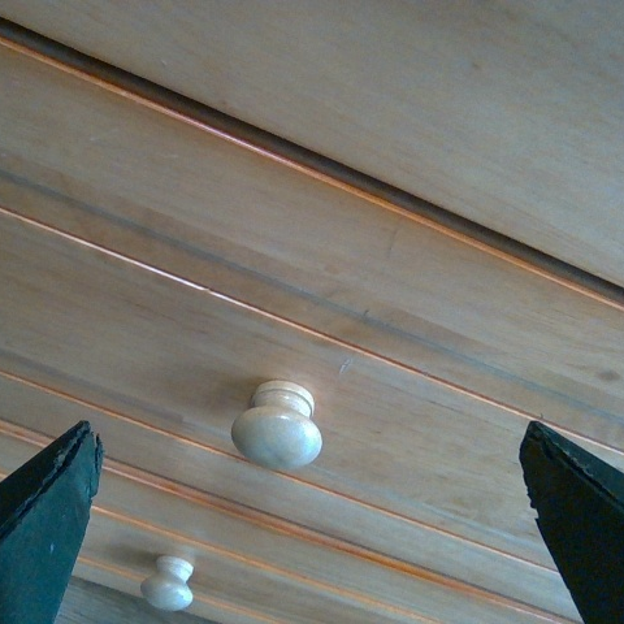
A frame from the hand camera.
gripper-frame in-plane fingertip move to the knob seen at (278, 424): 0.2 cm to the left; 2.5 cm down
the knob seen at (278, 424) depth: 13.9 cm
